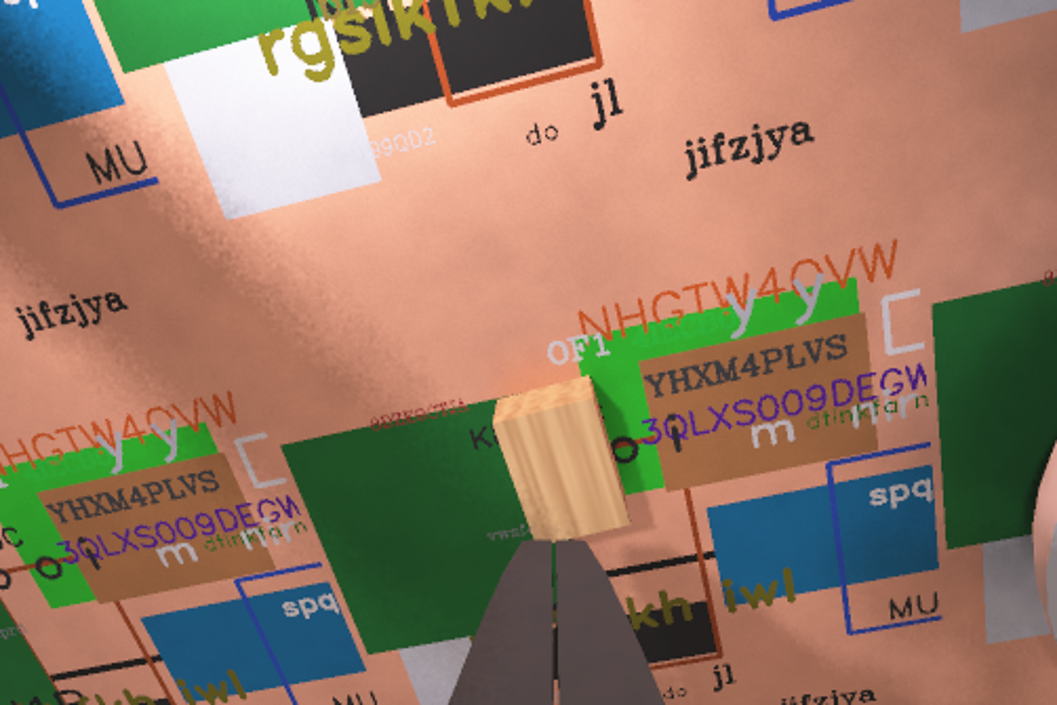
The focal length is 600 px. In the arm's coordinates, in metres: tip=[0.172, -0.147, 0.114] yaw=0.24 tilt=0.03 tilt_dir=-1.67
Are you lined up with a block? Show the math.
Block: at (561, 459)
Going straight down, the gripper lands at: (553, 479)
Gap right in the picture ≈ 0.003 m
Gap up in the picture ≈ 0.008 m
Picture right, in the arm's axes = (cos(yaw), sin(yaw)) = (cos(0.24), sin(0.24)) = (0.971, 0.238)
Picture up, in the arm's axes = (-sin(yaw), cos(yaw)) = (-0.238, 0.971)
Move = gap right * picture right + gap up * picture up = 0.003 * (0.971, 0.238) + 0.008 * (-0.238, 0.971) = (0.001, 0.008) m
Target = tip + move = (0.172, -0.147) + (0.001, 0.008) = (0.173, -0.139) m
Length of the move = sqrt(0.001^2 + 0.008^2) = 0.008 m
Lined up (within 0.02 m)? 0.008 < 0.02, so yes
